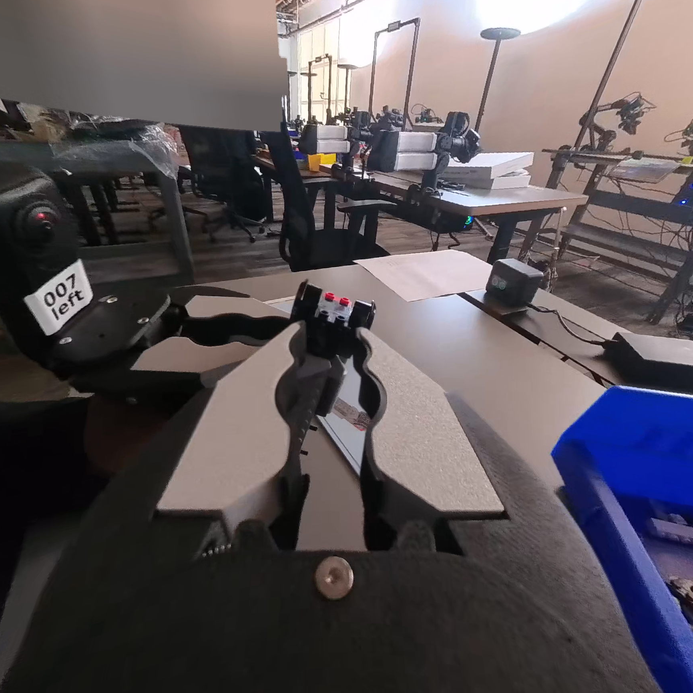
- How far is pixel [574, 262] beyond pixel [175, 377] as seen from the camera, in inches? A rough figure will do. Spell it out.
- One hundred twenty-six inches.
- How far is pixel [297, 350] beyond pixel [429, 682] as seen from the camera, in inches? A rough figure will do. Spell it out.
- Three inches.
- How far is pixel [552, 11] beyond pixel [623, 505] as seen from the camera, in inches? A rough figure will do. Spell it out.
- One hundred nineteen inches.
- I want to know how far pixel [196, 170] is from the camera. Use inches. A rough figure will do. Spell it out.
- One hundred twenty-two inches.
